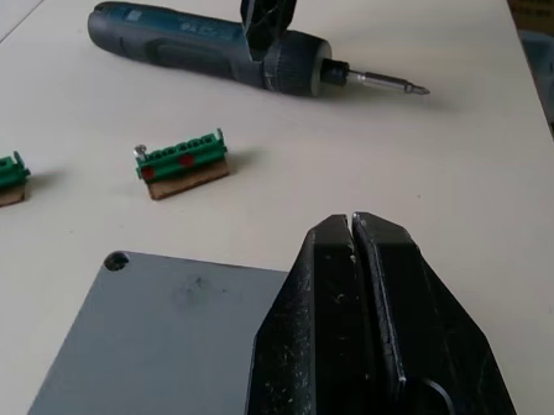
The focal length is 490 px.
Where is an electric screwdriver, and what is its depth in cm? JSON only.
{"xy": [155, 35], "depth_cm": 31.6}
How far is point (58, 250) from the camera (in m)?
0.235
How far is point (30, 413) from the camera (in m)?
0.130
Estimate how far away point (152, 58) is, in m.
0.328
